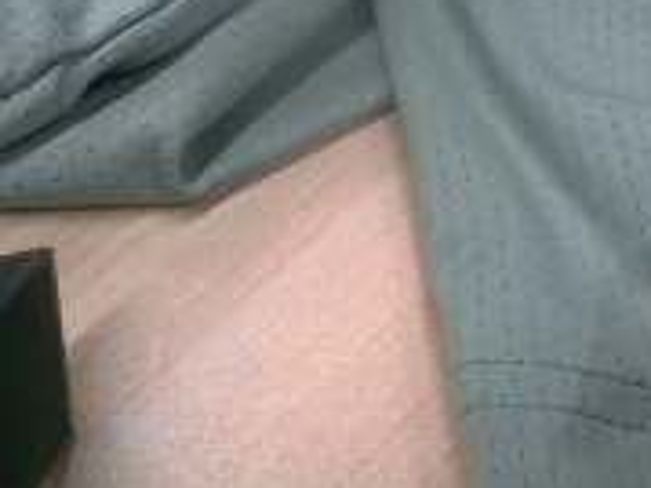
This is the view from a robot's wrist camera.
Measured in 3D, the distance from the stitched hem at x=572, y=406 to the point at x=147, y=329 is 5.5 cm.
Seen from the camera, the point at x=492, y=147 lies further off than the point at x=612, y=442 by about 2.1 cm.
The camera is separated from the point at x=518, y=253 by 10.9 cm.
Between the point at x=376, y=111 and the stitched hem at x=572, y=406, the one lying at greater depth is the point at x=376, y=111.
